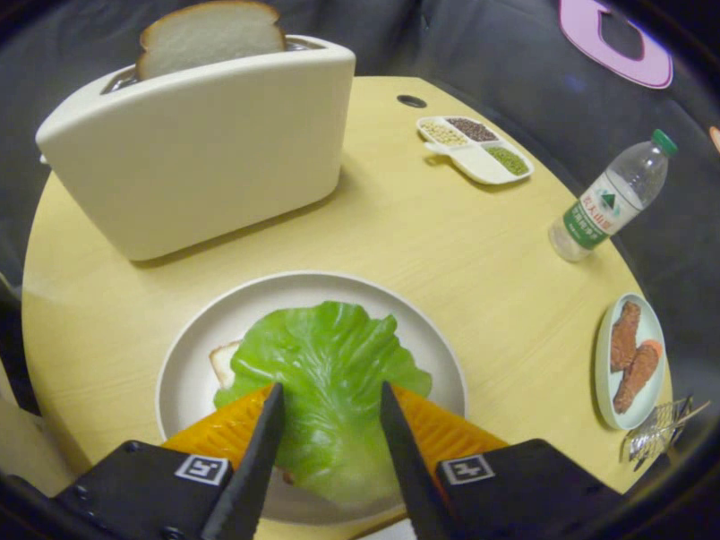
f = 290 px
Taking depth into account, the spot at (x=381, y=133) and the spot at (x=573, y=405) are 0.43 metres apart.
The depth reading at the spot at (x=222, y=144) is 0.14 metres.
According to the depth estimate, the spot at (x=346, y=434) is 0.12 metres from the camera.
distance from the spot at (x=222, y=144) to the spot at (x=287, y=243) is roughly 0.11 metres
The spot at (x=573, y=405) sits 0.20 metres from the camera.
